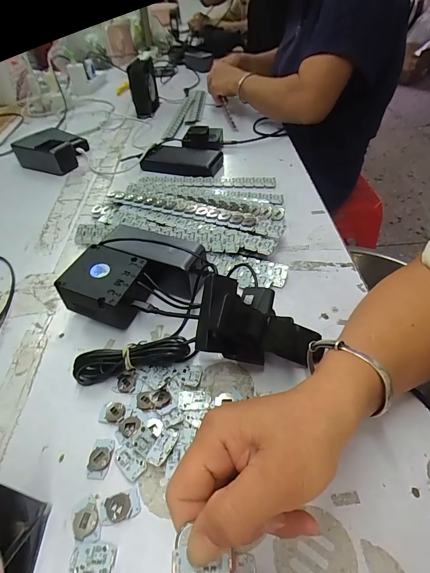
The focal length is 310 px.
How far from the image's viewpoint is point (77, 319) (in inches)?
14.65

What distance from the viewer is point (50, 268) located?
44.4 cm

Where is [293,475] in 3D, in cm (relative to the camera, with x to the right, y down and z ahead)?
(4.0, 9.6, 16.0)

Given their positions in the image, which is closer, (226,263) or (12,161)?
(226,263)

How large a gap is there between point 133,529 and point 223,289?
0.643ft

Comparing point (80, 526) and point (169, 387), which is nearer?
point (80, 526)

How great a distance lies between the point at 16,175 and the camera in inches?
27.82

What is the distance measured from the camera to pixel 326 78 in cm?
61.7

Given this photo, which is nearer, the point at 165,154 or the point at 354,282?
the point at 354,282

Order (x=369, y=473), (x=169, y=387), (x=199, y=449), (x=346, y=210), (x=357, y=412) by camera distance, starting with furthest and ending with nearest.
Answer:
(x=346, y=210) → (x=169, y=387) → (x=369, y=473) → (x=357, y=412) → (x=199, y=449)

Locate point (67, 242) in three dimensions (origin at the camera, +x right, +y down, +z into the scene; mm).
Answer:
(-226, -68, 482)

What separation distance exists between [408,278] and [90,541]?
0.340 m

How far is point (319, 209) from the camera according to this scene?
492 millimetres

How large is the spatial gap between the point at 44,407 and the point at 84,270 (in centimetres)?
14.2

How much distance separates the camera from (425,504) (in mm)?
230

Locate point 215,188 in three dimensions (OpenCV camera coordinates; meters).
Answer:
(0.000, -0.172, 0.553)

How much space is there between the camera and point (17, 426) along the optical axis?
0.952 feet

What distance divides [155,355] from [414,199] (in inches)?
78.82

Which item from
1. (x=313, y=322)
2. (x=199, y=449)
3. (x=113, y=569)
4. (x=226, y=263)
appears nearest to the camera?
(x=199, y=449)

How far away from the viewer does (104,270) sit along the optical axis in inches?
13.55

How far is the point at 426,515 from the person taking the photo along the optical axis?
225mm

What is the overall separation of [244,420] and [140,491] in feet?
0.434

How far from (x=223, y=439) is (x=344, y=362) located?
10.5cm
